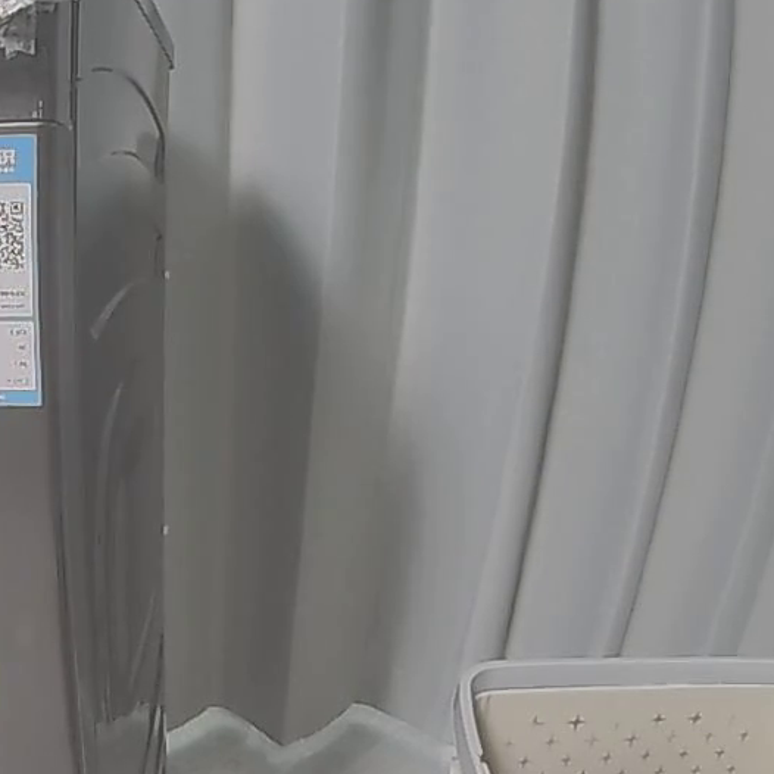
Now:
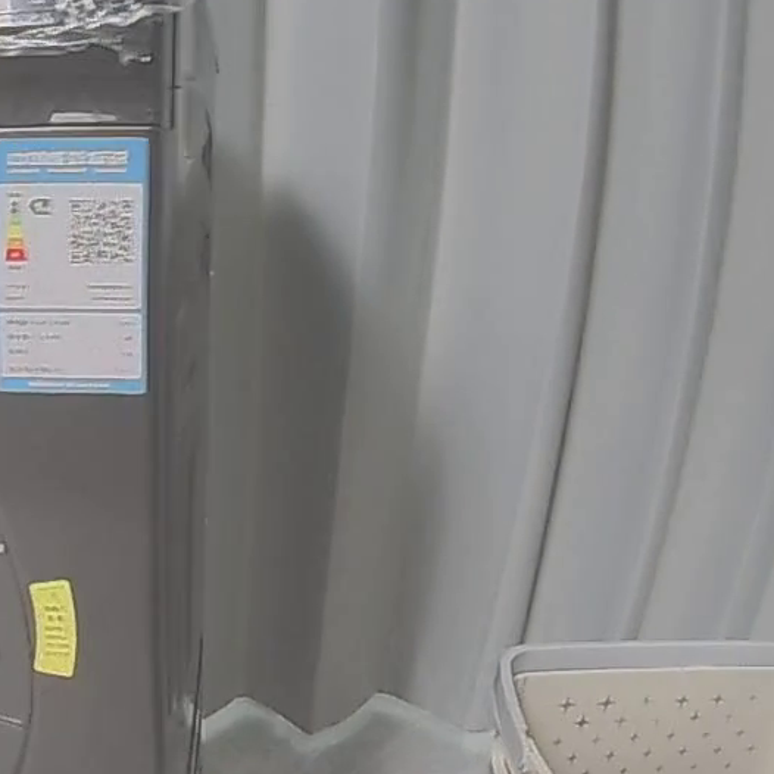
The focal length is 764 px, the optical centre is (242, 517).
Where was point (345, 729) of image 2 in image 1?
[320, 740]
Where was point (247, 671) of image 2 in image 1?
[221, 680]
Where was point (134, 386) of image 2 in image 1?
[29, 397]
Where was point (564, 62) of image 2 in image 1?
[540, 55]
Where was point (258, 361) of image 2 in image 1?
[226, 365]
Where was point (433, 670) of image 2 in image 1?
[409, 680]
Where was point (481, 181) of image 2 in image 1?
[456, 179]
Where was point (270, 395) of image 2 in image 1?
[238, 399]
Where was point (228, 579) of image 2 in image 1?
[198, 587]
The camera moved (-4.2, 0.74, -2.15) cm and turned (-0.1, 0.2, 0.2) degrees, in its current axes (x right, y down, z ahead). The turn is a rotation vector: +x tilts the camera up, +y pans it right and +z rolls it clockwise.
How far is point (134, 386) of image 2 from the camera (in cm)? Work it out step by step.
Match in image 1: (29, 397)
Lens distortion: small
Without the rotation = (29, 397) rotated by (0.1, -0.2, -0.2) degrees = (26, 396)
Disparity in x = 26 - 134 = -108 px
Pixels from centre = 26 - 242 = -216 px
Depth = (focal length * move right - pixels from centre * move ahead) / disparity = (764 * (-4.2) - (-216) * (-2.15)) / (-108) = (-3208.8 - 464.4) / (-108) = -3673.2 / (-108) = 34.0 cm
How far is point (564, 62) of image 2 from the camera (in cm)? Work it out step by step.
Match in image 1: (540, 55)
Lens distortion: too large to triangulate
Estimated depth ~ 72.6 cm
